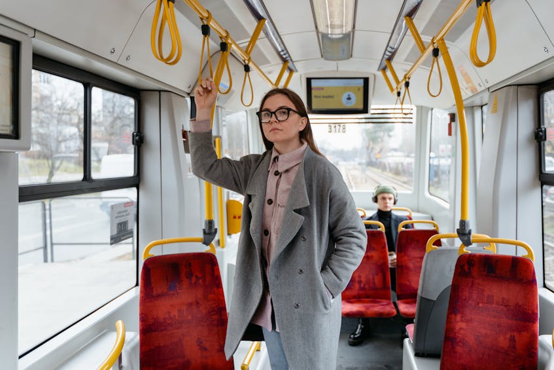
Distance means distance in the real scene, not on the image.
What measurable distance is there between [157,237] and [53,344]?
1.22 metres

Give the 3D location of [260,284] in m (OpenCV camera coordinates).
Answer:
(-0.06, 0.36, 1.49)

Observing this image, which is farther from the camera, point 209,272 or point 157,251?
point 157,251

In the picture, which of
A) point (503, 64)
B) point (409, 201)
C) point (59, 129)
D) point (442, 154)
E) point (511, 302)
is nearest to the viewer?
point (511, 302)

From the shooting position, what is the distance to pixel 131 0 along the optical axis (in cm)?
210

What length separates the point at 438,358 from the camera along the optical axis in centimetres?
235

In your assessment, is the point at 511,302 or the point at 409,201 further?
the point at 409,201

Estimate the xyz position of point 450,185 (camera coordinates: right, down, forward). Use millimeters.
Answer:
(2132, 0, 5039)

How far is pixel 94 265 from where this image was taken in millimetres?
2744

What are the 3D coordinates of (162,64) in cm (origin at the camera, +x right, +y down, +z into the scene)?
(-78, -82, 278)

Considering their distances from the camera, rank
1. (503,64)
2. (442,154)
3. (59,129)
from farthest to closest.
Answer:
(442,154)
(503,64)
(59,129)

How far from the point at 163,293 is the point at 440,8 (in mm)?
2455

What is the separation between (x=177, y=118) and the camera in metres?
3.27

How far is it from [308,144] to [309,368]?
2.74 ft

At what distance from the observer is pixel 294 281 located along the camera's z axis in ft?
4.72

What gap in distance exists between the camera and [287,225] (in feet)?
4.68

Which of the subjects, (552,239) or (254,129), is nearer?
(552,239)

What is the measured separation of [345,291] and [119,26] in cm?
265

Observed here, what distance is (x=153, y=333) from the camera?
2.01 meters

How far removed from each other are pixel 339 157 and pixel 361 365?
4.66m

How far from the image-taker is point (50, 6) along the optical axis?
1.67m

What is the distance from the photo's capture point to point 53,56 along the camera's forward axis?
207 cm

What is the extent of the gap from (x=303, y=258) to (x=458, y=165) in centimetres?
395
